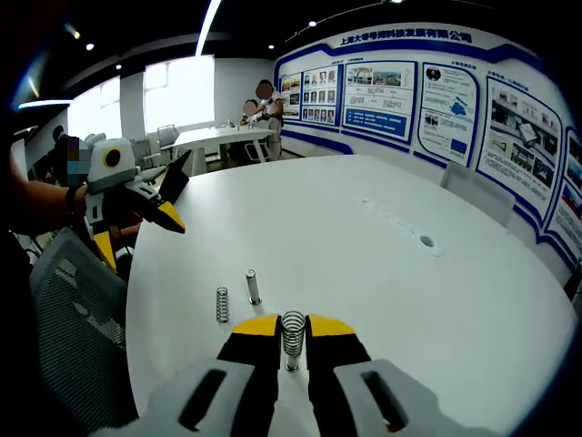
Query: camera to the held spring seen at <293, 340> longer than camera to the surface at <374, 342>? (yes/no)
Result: No
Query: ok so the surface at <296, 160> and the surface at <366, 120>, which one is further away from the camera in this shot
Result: The surface at <366, 120>
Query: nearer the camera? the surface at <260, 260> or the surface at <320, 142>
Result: The surface at <260, 260>
